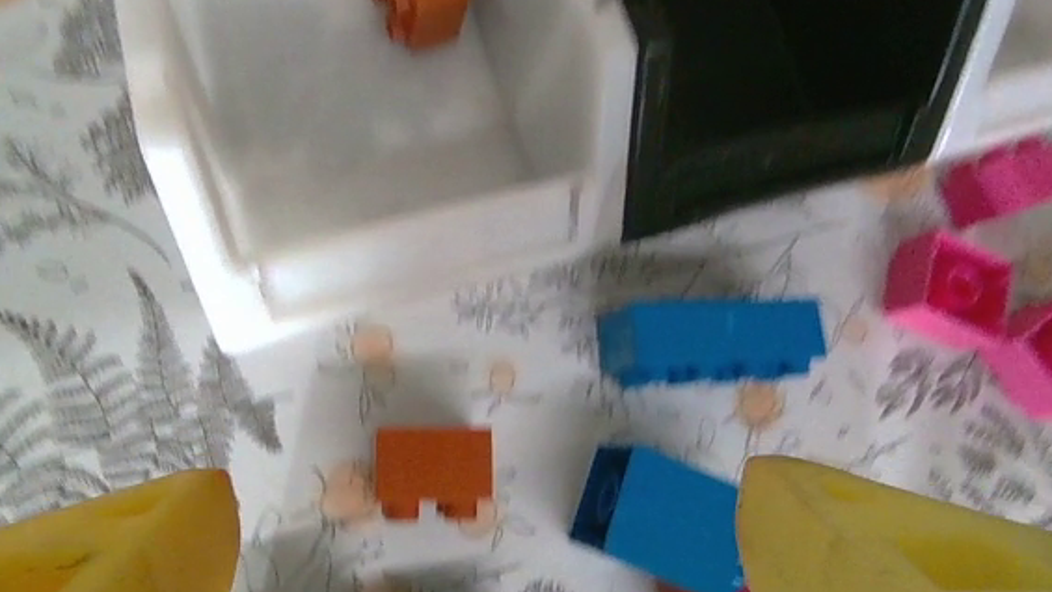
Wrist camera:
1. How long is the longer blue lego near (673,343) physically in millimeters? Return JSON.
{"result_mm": 69}
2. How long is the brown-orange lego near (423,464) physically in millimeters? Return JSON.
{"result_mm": 31}
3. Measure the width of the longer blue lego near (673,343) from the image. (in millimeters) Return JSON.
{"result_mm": 26}
